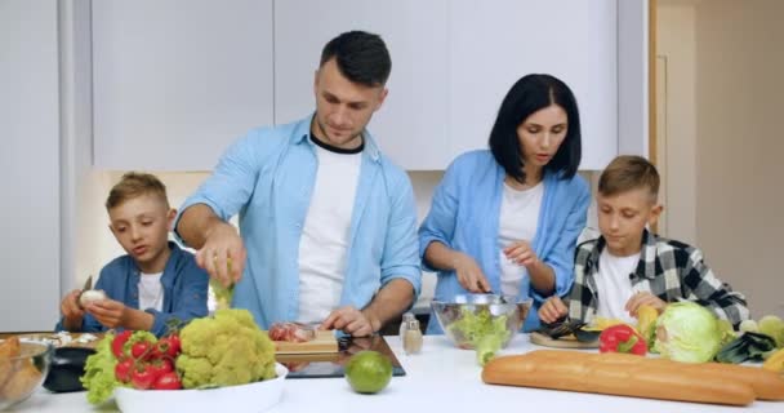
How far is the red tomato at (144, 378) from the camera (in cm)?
144.3
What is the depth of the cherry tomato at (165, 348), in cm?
146.3
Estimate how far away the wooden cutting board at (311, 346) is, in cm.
196.5
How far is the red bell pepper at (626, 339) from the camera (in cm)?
190.8
